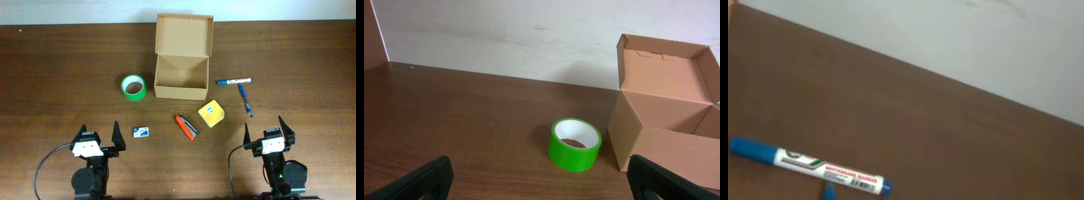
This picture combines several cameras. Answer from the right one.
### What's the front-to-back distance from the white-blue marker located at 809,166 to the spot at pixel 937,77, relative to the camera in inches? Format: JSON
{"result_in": 10.9}

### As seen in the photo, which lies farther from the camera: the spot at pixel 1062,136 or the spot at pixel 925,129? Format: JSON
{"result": "spot at pixel 1062,136"}

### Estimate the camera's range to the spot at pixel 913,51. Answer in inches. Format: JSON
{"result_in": 24.8}

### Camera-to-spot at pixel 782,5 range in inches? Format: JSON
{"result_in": 23.8}

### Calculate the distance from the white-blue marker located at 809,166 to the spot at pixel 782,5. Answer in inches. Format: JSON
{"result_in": 13.1}

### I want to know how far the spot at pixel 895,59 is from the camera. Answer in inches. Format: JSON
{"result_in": 24.8}

